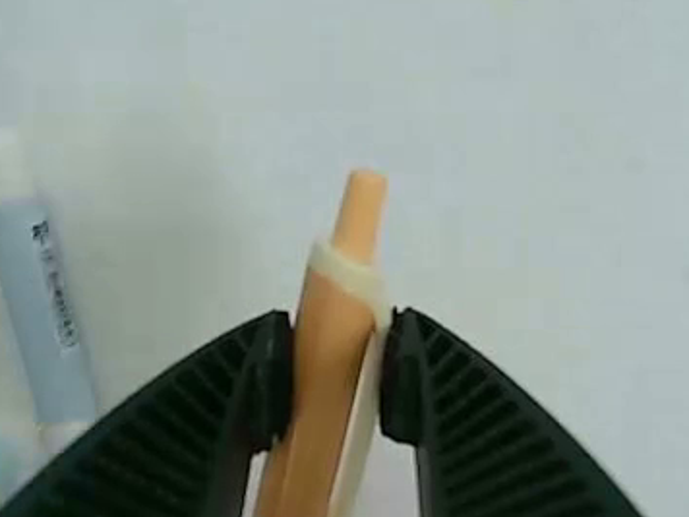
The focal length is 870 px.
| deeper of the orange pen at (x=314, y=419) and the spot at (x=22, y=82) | the spot at (x=22, y=82) |
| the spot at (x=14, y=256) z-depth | 17 cm |
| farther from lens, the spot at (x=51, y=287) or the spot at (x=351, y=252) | the spot at (x=51, y=287) |
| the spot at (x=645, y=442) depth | 19 cm |
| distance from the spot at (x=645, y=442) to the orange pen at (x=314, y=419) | 9 cm |
